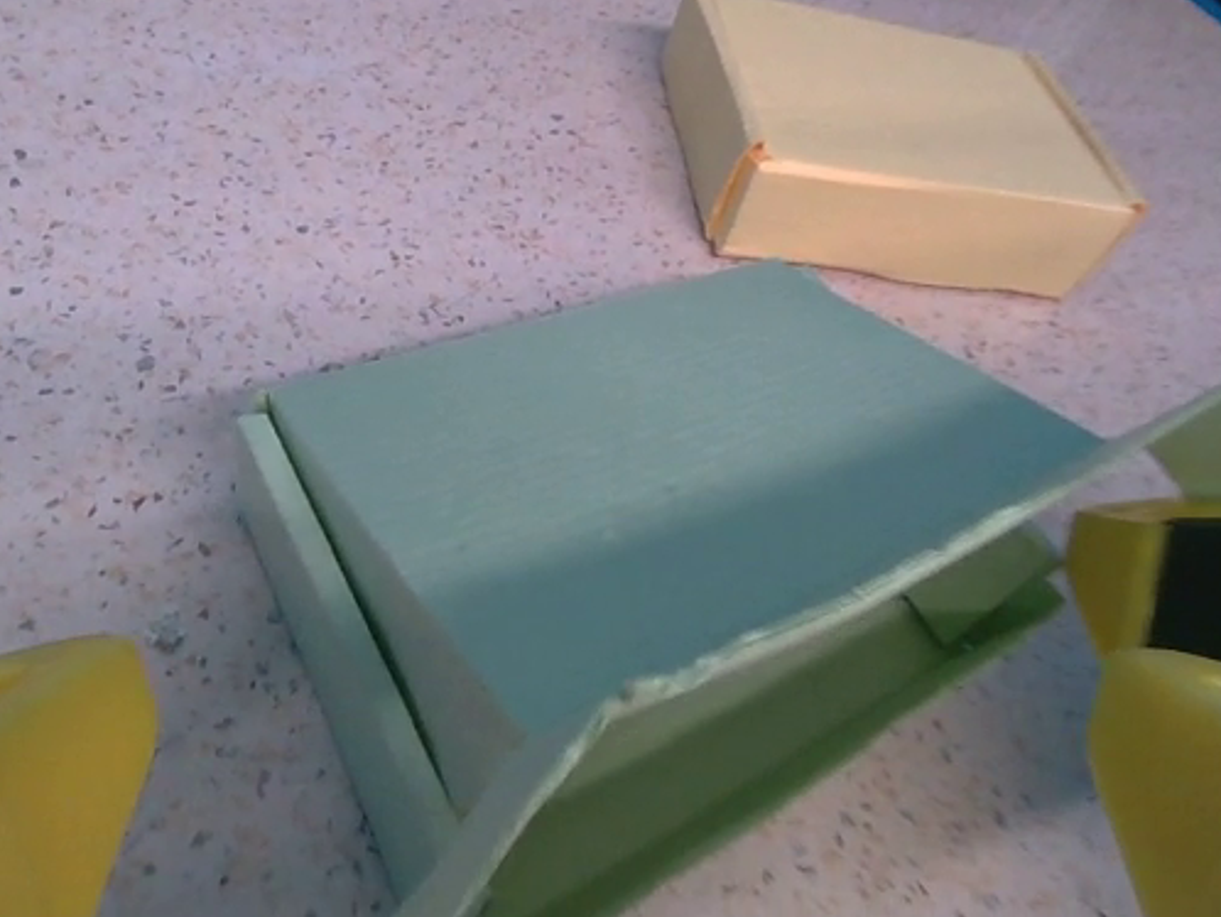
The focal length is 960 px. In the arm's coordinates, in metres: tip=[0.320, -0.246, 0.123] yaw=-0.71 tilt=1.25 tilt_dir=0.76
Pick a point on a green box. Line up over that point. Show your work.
Green box: at (631, 467)
Spot straight below the gripper: below the picture
Offset right in the picture ≈ 0.019 m
Offset up in the picture ≈ 0.069 m
Picture right, in the arm's axes = (cos(yaw), sin(yaw)) = (cos(-0.71), sin(-0.71)) = (0.758, -0.652)
Picture up, in the arm's axes = (-sin(yaw), cos(yaw)) = (0.652, 0.758)
Move = offset right × picture right + offset up × picture up = 0.019 × (0.758, -0.652) + 0.069 × (0.652, 0.758) = (0.059, 0.040) m
Goal = tip + move = (0.320, -0.246) + (0.059, 0.040) = (0.379, -0.206) m
Length of the move = √(0.059² + 0.040²) = 0.071 m
Lined up before moving (within 0.02 m)? 0.071 ≥ 0.02, so no
